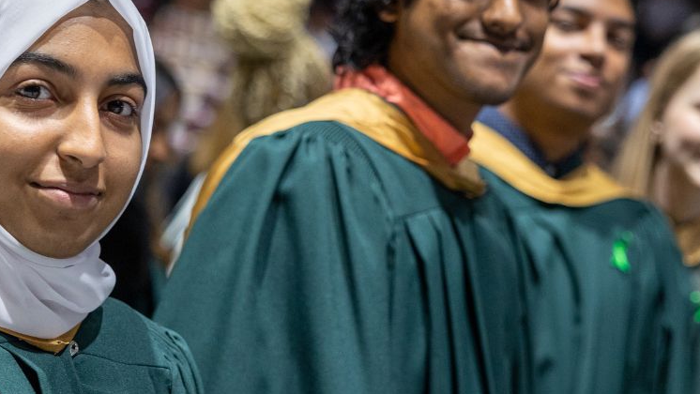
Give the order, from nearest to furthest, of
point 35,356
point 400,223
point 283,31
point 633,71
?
1. point 35,356
2. point 400,223
3. point 283,31
4. point 633,71

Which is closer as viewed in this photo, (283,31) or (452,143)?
(452,143)

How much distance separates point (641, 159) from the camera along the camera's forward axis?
3.67m

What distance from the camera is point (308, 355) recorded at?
220 cm

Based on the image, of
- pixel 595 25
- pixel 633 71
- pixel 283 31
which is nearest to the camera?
pixel 595 25

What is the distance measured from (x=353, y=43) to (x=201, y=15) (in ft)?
34.3

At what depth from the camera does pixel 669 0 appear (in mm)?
14613

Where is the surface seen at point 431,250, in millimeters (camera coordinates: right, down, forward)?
(147, 96, 2325)

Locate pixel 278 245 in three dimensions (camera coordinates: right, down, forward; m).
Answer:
(-0.13, 0.09, 2.26)

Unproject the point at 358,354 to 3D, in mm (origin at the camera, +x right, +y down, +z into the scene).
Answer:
(15, 267, 2179)

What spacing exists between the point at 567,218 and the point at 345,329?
1.02 metres

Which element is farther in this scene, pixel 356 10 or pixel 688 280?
pixel 688 280

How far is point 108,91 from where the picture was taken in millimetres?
1609

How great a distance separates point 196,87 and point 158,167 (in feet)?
23.7

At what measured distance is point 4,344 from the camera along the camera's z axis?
1.54 meters

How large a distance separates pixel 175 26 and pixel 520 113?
962 centimetres

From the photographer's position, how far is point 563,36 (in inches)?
124

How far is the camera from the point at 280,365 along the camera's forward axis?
7.23ft

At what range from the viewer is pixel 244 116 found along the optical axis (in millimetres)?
3832

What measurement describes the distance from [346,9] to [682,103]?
53.8 inches

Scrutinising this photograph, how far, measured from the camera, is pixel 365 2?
2.53 m

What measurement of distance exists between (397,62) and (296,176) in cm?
40

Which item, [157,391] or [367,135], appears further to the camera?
[367,135]
